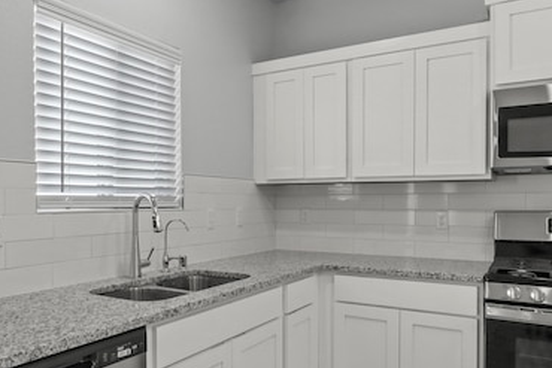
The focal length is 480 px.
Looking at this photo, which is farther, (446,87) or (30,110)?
(446,87)

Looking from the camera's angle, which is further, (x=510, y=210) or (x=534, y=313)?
(x=510, y=210)

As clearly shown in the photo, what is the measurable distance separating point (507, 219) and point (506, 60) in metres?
0.90

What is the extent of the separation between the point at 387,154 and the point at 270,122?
84cm

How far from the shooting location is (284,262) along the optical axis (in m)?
2.81

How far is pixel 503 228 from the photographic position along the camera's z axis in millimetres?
2854

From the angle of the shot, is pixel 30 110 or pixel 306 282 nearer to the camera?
pixel 30 110

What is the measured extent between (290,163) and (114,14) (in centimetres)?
148

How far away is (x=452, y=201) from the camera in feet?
10.0

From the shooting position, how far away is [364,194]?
3.33 meters

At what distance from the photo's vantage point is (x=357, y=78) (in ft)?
9.94

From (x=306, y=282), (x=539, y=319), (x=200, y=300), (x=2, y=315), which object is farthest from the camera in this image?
(x=306, y=282)

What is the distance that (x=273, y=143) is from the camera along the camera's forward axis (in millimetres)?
3322

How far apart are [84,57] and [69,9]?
211mm

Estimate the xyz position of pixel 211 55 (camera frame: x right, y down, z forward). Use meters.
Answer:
(-0.41, -0.79, 2.97)

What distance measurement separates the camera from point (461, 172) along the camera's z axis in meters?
2.75

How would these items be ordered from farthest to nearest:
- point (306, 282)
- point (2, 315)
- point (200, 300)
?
1. point (306, 282)
2. point (200, 300)
3. point (2, 315)

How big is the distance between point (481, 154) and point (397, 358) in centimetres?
120

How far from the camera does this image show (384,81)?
9.70 ft

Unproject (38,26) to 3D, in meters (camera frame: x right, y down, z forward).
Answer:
(-0.99, -0.65, 1.95)

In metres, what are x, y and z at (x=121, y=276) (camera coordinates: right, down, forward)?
(-0.75, 0.45, 2.25)

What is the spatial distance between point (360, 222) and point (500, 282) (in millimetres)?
1136

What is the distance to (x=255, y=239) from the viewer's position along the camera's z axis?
11.1 feet
